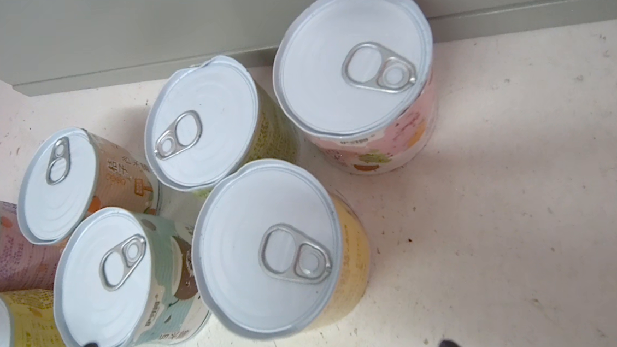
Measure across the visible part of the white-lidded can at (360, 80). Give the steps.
True span ≈ 7.3 cm
Endpoints: (273, 87), (431, 75)
Apparent span = √((431 - 273)² + (87 - 75)²) = 158 px
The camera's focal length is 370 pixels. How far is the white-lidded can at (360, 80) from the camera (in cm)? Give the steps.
Depth = focal length × true span / apparent span = 370 × 7.3 / 158 = 17.1 cm
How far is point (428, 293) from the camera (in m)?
0.185
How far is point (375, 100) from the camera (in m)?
0.163
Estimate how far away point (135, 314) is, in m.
0.187
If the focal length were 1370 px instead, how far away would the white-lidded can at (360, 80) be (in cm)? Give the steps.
Depth = focal length × true span / apparent span = 1370 × 7.3 / 158 = 63.3 cm
